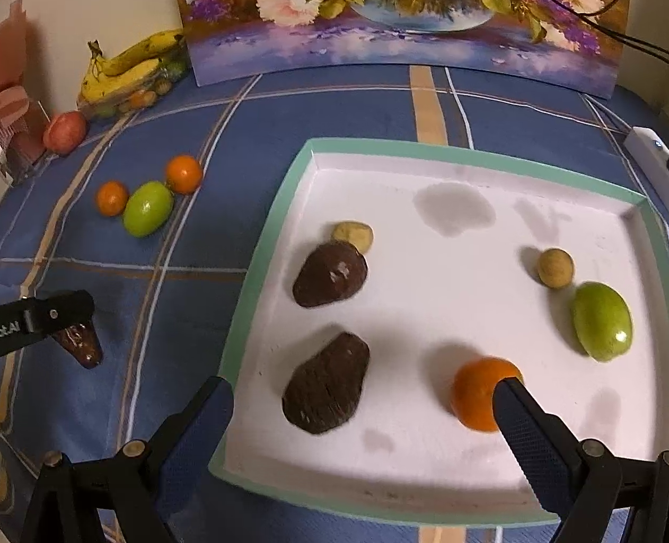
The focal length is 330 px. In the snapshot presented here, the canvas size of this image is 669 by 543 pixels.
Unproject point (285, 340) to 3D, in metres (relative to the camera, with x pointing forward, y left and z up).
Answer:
(0.189, 0.030, -0.041)

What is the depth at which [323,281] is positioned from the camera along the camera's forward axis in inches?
6.80

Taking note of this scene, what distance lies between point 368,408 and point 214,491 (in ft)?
0.349

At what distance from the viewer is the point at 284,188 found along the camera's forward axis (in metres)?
0.214

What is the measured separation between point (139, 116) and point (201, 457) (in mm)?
484

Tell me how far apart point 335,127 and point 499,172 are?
148mm

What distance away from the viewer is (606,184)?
7.22 inches

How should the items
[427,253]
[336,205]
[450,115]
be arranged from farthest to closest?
1. [450,115]
2. [336,205]
3. [427,253]

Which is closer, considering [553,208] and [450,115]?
[553,208]

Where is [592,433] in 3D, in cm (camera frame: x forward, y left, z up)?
(13.1, -15.3, -9.6)

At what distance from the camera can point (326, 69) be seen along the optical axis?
0.349 metres

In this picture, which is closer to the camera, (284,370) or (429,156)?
(284,370)

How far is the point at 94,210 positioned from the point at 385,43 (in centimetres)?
38.6

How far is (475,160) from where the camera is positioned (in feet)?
0.699

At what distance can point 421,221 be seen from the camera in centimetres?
21.7

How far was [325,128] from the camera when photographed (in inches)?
10.89

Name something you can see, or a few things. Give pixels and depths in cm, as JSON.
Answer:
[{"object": "orange", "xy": [479, 394], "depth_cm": 13.1}, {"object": "green fruit", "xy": [602, 321], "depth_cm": 13.5}, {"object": "white tray", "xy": [468, 201], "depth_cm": 22.1}]

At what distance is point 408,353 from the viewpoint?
175mm
